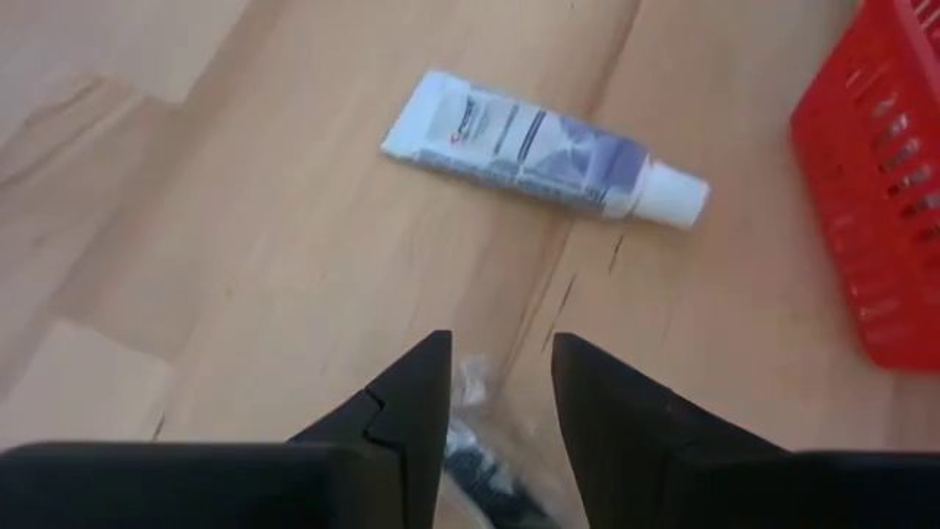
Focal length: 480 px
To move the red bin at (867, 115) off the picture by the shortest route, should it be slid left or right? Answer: Right
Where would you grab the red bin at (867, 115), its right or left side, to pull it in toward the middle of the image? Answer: Left
